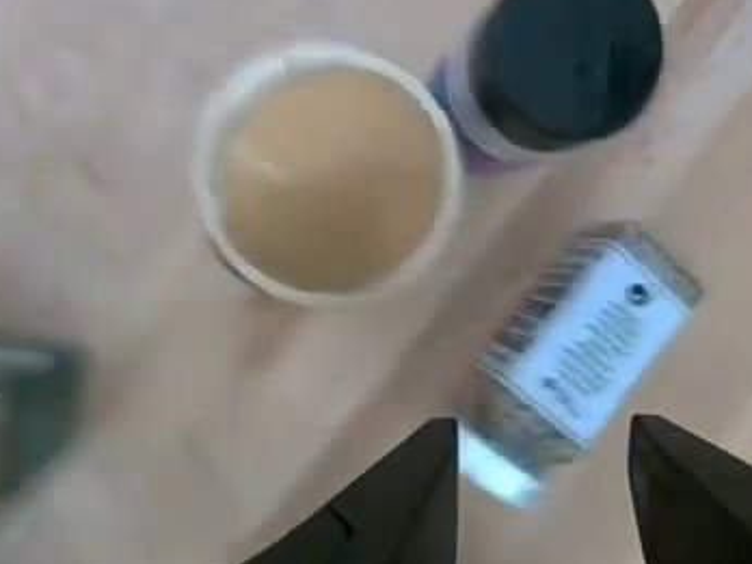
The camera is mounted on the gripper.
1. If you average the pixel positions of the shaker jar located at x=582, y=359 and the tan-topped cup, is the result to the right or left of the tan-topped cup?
right
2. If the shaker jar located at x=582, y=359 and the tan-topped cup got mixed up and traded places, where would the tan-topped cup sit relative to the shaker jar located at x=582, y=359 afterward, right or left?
right
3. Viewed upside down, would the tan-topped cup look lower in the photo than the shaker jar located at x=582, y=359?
yes
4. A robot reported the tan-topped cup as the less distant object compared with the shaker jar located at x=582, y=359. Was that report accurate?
yes
